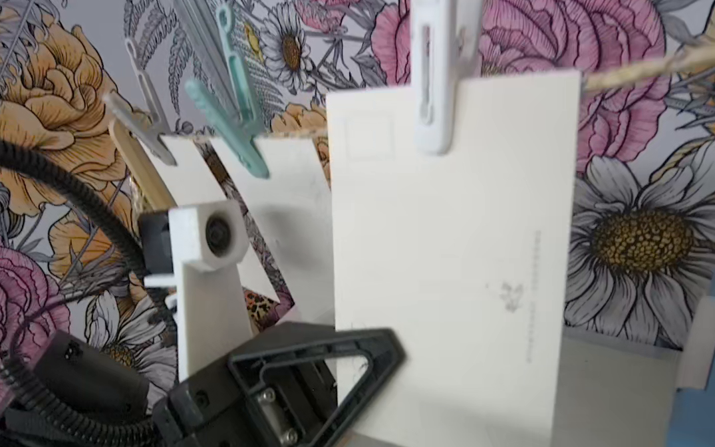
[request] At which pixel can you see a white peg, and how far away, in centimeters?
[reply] (433, 60), 14.6 centimetres
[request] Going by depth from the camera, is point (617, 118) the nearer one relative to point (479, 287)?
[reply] No
